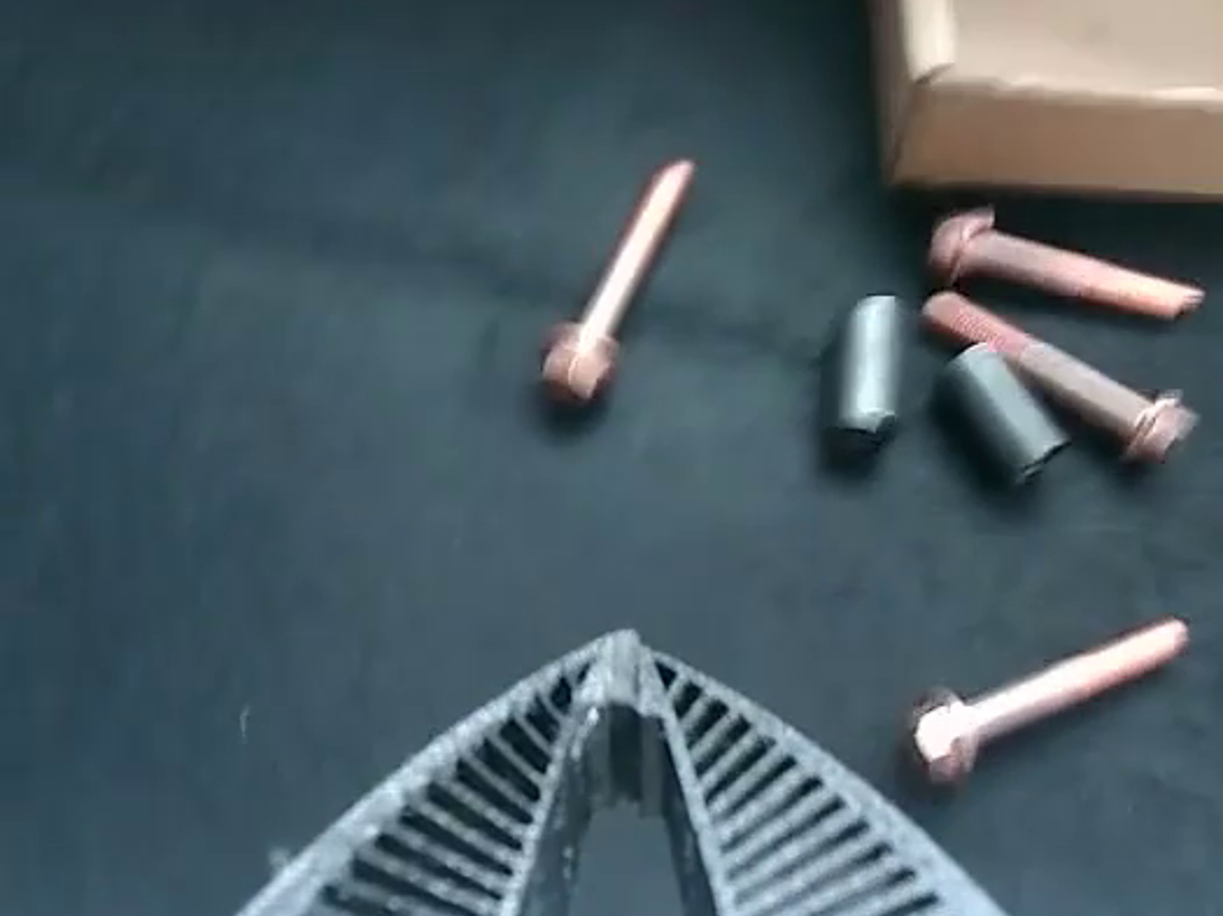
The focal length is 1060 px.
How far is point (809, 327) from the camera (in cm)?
30.0
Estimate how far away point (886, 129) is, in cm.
31.8
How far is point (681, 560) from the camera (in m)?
0.265
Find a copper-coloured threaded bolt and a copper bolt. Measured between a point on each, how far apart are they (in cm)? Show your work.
Copper-coloured threaded bolt: pixel (1156, 423), depth ≈ 27.6 cm
Copper bolt: pixel (583, 346), depth ≈ 26.8 cm
Difference in the image plane ≈ 14.9 cm
Depth difference = 27.6 - 26.8 = 0.8 cm
Total distance = sqrt(difference in the image plane^2 + depth difference^2) = sqrt(14.9^2 + 0.8^2) = 14.9 cm
